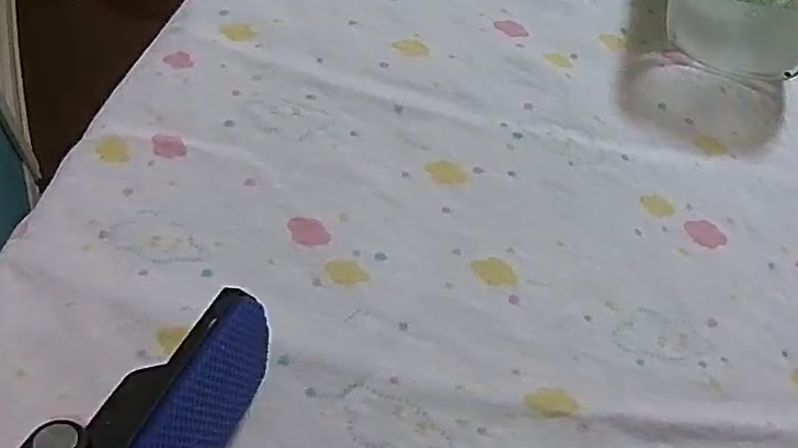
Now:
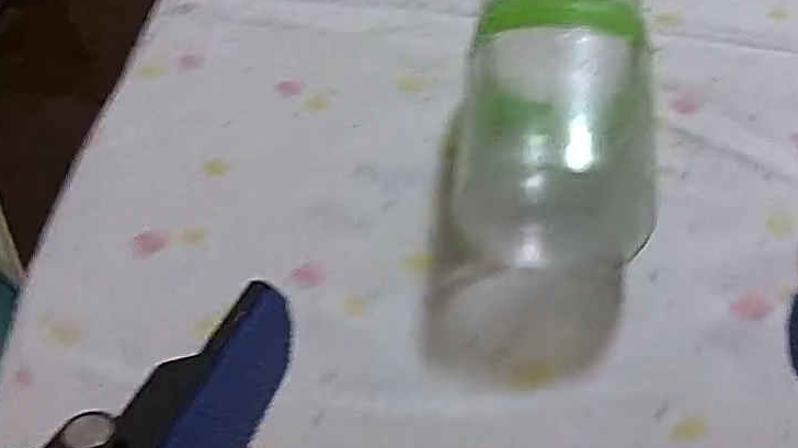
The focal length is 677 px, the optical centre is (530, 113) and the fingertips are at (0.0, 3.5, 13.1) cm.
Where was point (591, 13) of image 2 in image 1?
out of view
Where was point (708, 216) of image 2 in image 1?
out of view
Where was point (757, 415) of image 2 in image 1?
out of view
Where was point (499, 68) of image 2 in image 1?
out of view
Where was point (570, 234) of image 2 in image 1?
[757, 36]
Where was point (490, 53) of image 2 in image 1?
out of view
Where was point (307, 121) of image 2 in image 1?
out of view
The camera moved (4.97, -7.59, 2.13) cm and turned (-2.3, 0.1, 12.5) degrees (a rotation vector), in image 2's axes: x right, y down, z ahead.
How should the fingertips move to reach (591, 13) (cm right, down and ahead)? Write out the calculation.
Match in image 1: out of view, so can't triangulate
Depth ≈ 17.6 cm
Right of the camera = (x - centre x) * depth / focal length = (591 - 530) * 17.6 / 677 = 1.6 cm
Down from the camera = (y - centre y) * depth / focal length = (13 - 113) * 17.6 / 677 = -2.6 cm
Offset = (right, down, depth) - fingertips = (1.6, -2.6, 17.6) - (0.0, 3.5, 13.1) = (1.6, -6.1, 4.5) cm
Between the fingers? no
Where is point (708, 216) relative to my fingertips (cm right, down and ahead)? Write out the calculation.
Match in image 1: out of view, so can't triangulate
Depth ≈ 19.5 cm
Right of the camera ≈ 5.3 cm
Down from the camera ≈ 3.1 cm
Offset = (right, down, depth) - fingertips = (5.3, 3.1, 19.5) - (0.0, 3.5, 13.1) = (5.3, -0.4, 6.4) cm
Between the fingers? no
